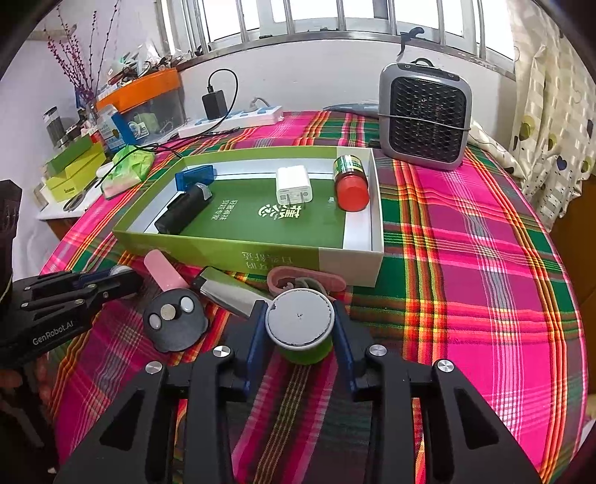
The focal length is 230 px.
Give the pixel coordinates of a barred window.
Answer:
[335,18]

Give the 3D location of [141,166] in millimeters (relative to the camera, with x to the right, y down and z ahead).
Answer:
(-274, -147, 318)

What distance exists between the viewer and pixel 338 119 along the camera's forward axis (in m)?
0.407

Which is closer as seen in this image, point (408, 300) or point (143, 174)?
point (408, 300)

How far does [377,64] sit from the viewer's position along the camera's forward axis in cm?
42.7

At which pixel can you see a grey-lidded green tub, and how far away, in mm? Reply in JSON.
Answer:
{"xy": [300, 326], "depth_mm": 103}

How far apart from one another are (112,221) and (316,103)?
0.579 meters

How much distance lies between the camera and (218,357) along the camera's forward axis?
0.073 m

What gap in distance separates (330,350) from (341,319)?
1.34 inches

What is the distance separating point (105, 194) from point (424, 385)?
18.78 inches

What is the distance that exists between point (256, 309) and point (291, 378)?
0.151 feet

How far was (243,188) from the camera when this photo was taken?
24.5cm

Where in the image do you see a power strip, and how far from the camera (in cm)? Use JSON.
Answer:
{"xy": [231, 121], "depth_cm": 41.9}

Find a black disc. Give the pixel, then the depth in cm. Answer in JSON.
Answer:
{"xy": [174, 325], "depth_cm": 12.6}

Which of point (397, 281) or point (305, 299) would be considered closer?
point (305, 299)

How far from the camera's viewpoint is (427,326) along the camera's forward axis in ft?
0.399

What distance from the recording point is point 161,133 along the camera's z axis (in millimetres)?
549

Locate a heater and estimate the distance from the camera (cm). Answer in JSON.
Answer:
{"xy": [425, 115], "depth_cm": 19.8}

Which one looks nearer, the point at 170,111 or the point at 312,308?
the point at 312,308

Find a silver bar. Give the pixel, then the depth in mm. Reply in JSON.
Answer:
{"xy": [231, 292], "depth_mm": 143}

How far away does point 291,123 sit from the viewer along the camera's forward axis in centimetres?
41.2

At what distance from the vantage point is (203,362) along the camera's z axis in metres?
0.070

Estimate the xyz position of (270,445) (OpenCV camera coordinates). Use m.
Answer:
(-0.014, 0.103, 0.087)
